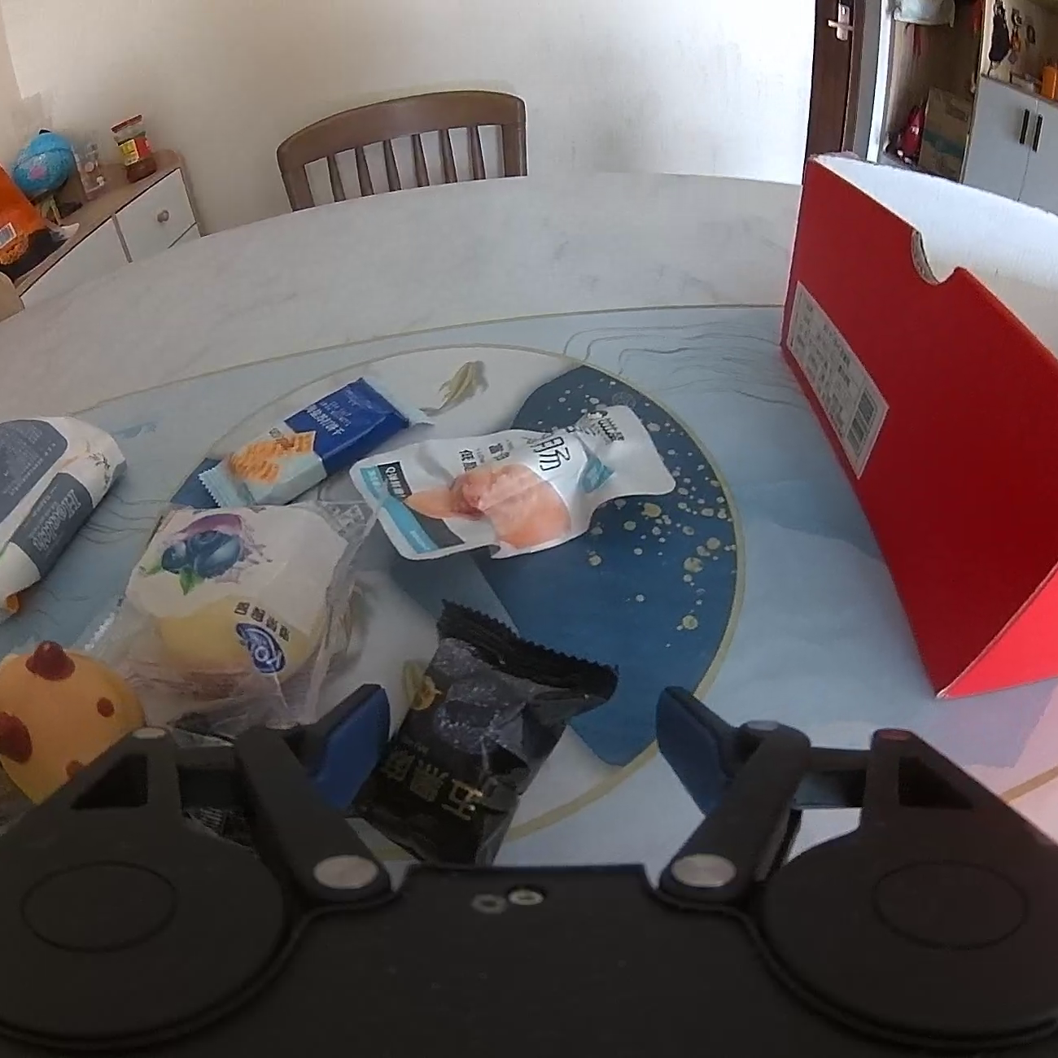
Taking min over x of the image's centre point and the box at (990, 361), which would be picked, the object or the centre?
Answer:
the centre
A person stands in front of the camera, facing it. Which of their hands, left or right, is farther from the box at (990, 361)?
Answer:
right
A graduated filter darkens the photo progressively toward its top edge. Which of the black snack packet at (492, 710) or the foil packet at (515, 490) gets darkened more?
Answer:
the foil packet
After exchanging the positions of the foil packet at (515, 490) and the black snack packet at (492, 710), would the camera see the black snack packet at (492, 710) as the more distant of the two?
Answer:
yes
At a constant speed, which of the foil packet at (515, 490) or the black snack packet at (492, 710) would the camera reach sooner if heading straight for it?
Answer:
the black snack packet
